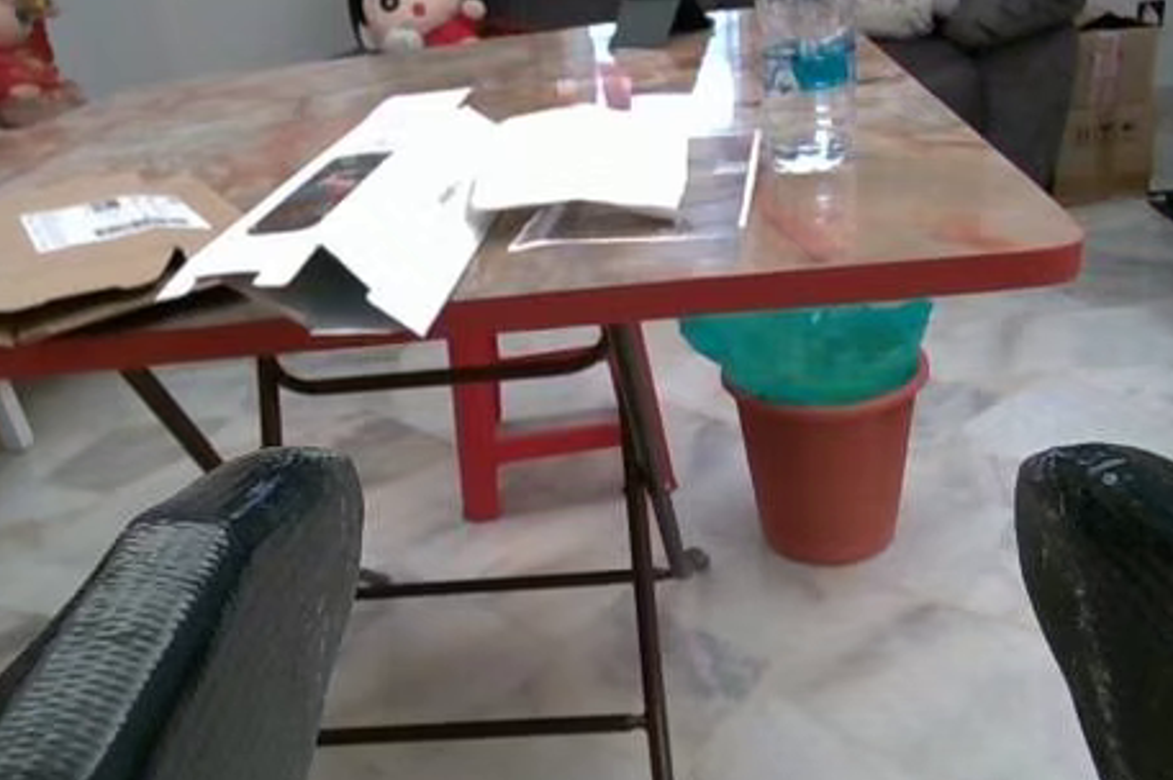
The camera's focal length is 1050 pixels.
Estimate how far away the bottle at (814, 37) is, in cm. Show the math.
True size ≈ 5.0 cm
Endpoints: (761, 37), (853, 37)
Size in the image = 853 - 761 = 92 px
Distance = focal length · true size / size in the image = 1050 · 5.0 / 92 = 57.1 cm
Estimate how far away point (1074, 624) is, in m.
0.091
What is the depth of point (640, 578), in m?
1.020
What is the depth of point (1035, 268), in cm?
44.3
